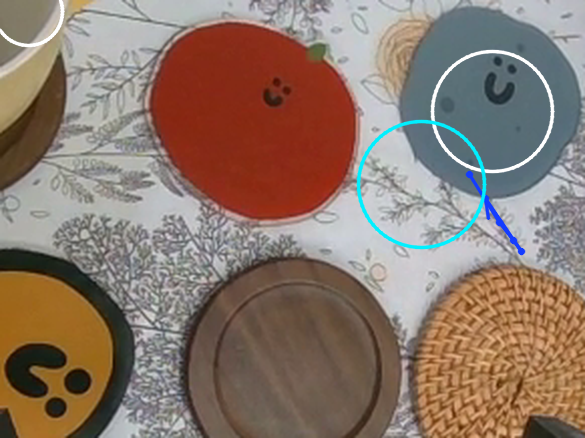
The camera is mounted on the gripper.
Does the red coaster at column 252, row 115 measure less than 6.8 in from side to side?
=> yes
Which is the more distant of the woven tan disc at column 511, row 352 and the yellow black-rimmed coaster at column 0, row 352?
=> the woven tan disc
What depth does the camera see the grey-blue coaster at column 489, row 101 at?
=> 14.9 in
